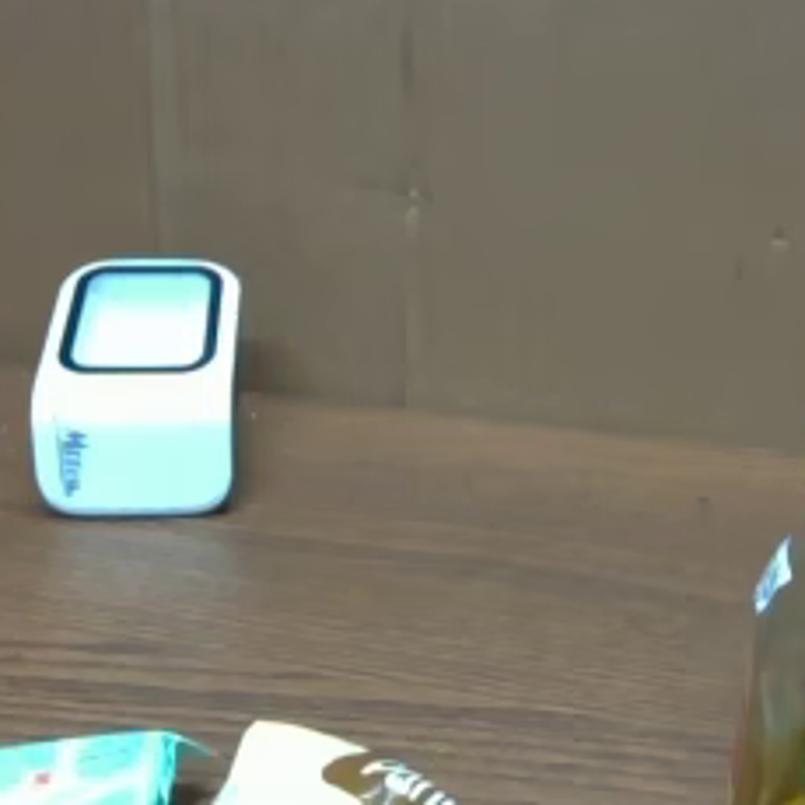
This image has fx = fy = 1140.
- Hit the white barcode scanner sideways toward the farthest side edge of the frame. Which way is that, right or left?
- right
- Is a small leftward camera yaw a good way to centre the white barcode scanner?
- yes
